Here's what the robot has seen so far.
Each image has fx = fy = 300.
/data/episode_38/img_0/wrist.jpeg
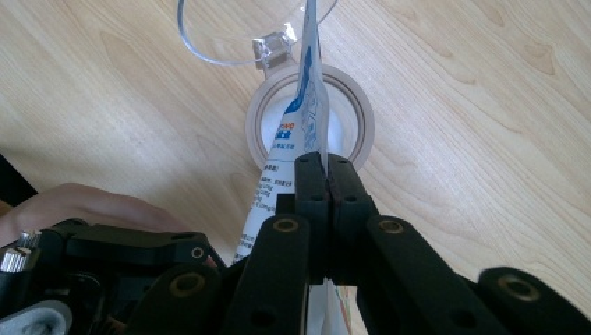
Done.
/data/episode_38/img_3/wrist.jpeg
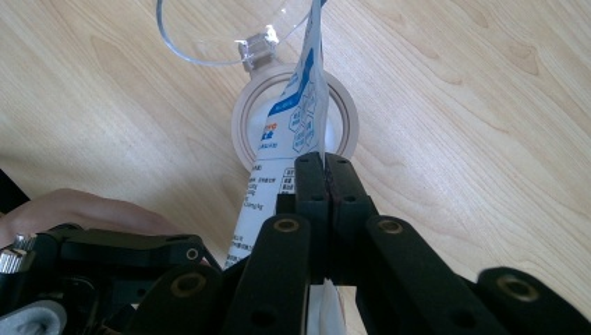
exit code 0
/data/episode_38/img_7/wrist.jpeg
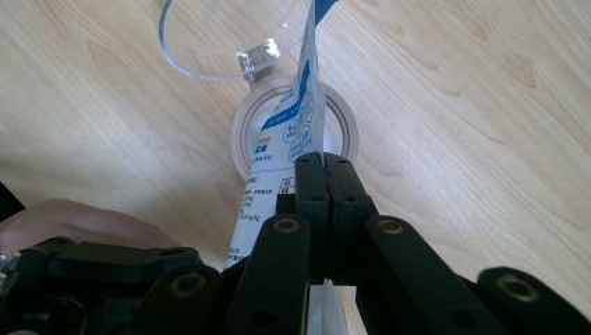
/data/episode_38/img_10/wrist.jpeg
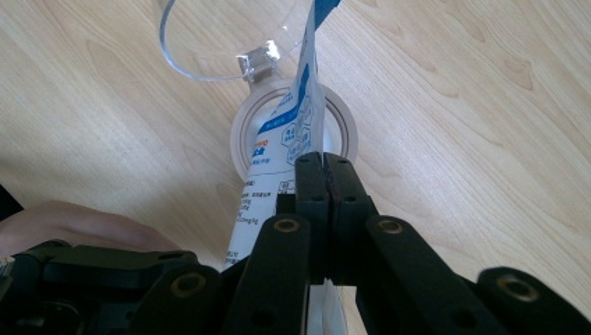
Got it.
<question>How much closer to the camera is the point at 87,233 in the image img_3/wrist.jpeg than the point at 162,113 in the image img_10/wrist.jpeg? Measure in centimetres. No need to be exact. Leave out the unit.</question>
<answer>16</answer>
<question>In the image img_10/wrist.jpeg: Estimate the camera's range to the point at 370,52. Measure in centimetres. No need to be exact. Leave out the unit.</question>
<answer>29</answer>
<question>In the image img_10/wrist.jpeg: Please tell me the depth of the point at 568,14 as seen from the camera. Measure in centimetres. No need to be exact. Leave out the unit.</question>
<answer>30</answer>
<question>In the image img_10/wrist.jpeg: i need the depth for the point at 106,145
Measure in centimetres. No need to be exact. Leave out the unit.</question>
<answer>27</answer>
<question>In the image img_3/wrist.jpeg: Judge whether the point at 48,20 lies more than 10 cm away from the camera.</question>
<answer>Yes</answer>
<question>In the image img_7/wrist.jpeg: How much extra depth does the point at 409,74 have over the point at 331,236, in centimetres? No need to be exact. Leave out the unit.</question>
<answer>20</answer>
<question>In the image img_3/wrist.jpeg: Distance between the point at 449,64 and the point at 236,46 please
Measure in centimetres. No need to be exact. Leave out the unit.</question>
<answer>20</answer>
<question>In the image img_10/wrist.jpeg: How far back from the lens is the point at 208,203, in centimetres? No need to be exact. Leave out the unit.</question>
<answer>27</answer>
